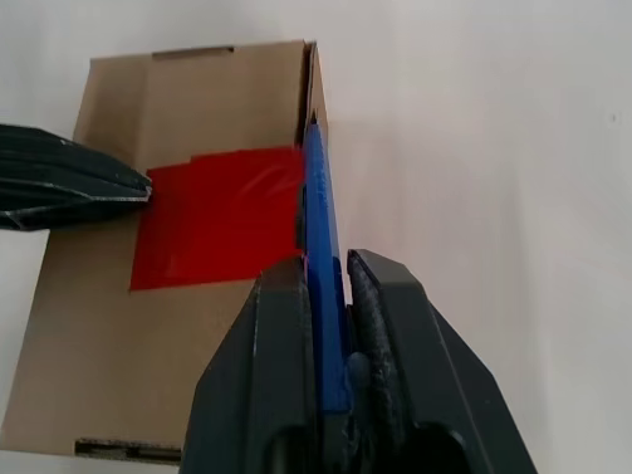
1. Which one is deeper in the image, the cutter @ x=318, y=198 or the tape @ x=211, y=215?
tape
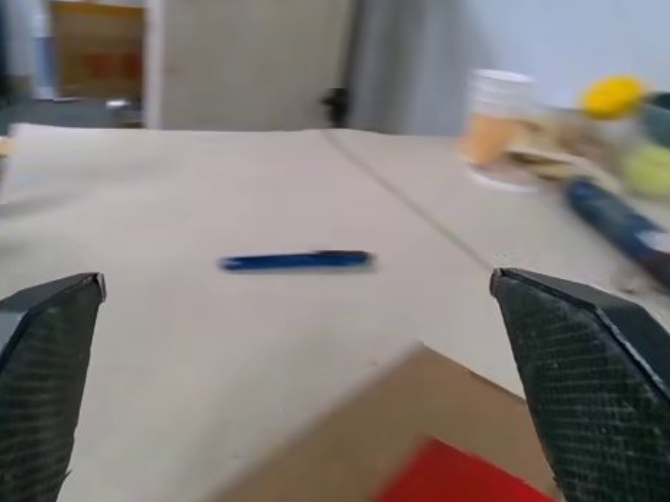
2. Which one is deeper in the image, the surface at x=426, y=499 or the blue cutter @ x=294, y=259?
blue cutter @ x=294, y=259
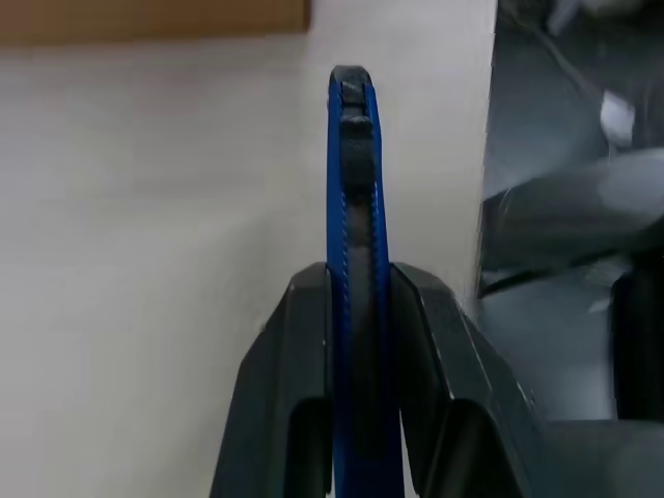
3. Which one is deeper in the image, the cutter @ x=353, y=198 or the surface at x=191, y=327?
surface at x=191, y=327
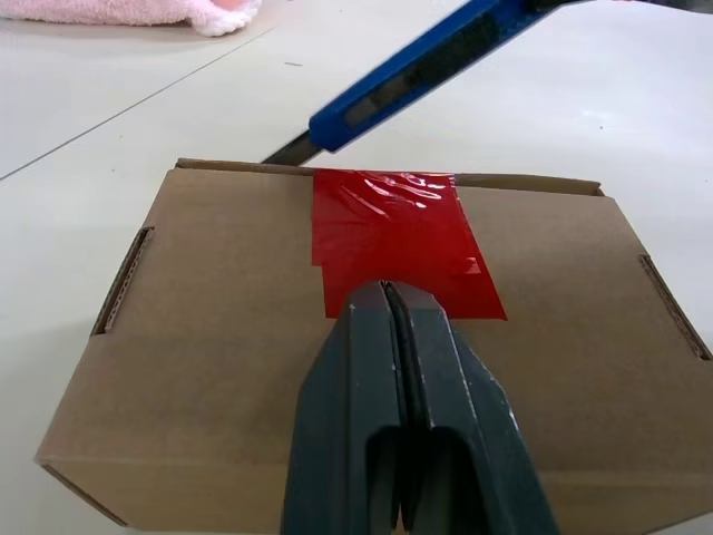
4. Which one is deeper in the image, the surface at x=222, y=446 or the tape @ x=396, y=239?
tape @ x=396, y=239
